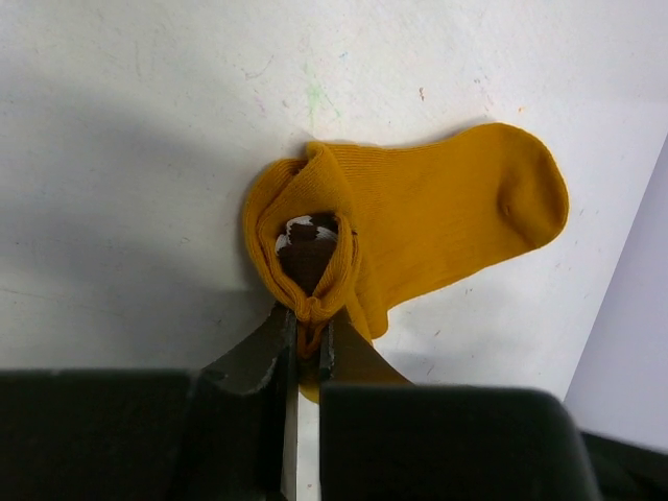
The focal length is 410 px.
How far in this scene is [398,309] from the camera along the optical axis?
0.722ft

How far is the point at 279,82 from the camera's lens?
5.18 inches

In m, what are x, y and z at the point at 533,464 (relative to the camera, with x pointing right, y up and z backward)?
(0.015, -0.016, -0.030)

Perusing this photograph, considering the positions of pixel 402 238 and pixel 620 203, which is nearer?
pixel 402 238

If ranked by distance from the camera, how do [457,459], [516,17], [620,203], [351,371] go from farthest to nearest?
[620,203]
[516,17]
[351,371]
[457,459]

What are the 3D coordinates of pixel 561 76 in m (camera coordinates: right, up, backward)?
(0.159, 0.123, -0.281)

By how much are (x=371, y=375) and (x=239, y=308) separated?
0.262ft

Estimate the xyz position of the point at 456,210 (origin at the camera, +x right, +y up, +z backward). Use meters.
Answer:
(0.067, 0.023, -0.220)

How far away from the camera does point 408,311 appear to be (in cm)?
22.8

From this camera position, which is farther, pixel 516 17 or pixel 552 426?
pixel 516 17

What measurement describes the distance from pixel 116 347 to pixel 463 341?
23.7 centimetres

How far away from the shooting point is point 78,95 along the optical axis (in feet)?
0.314

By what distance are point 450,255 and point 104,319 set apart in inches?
6.78

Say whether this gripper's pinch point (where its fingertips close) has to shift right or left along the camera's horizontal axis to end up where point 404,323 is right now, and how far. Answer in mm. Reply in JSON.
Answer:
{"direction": "right", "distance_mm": 46}

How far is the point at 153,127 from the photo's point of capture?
0.358 feet

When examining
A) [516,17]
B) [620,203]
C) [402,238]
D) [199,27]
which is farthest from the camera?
[620,203]

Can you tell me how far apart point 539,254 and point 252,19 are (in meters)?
0.316

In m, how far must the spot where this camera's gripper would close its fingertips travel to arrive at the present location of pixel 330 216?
0.031

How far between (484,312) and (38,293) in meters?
0.279

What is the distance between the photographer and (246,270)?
0.144m

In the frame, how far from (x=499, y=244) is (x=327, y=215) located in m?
0.147

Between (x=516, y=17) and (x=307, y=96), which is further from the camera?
(x=516, y=17)

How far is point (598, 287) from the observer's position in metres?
0.568

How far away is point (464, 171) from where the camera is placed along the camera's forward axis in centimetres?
21.4

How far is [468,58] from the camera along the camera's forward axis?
7.85 inches

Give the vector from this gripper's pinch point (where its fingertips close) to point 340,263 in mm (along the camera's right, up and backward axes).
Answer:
(9, 14, 10)

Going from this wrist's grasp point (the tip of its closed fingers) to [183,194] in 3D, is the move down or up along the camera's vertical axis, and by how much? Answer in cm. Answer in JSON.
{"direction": "up", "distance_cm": 3.5}
